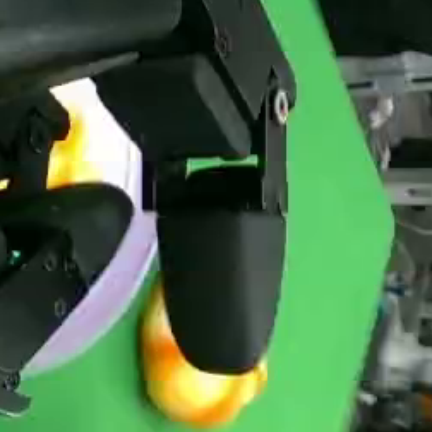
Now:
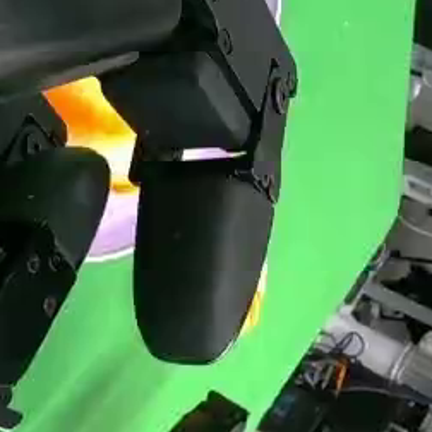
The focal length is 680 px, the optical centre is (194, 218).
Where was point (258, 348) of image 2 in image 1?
[295, 402]
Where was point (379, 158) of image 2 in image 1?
[348, 170]
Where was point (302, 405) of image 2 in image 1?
out of view
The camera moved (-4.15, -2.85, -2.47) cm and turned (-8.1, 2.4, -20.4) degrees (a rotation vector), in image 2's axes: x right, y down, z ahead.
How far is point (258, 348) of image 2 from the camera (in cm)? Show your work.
In image 1: (295, 402)
Lens distortion: small
With the camera's turn undone = (295, 402) rotated by (8.1, -2.4, 20.4) degrees = (213, 321)
Parallax in x = 213 - 258 = -45 px
Pixels from centre = 213 - 194 = 19 px
Depth = (focal length * move right - pixels from centre * move ahead) / parallax = (680 * (-4.15) - 19 * (-2.47)) / (-45) = (-2822 - (-46.93)) / (-45) = -2775.07 / (-45) = 61.7 cm
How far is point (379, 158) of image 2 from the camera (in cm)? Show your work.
In image 1: (348, 170)
Lens distortion: small
With the camera's turn undone = (348, 170) rotated by (8.1, -2.4, 20.4) degrees = (345, 127)
Parallax in x = 345 - 379 = -34 px
Pixels from centre = 345 - 194 = 151 px
Depth = (focal length * move right - pixels from centre * move ahead) / parallax = (680 * (-4.15) - 151 * (-2.47)) / (-34) = (-2822 - (-372.97)) / (-34) = -2449.03 / (-34) = 72.0 cm
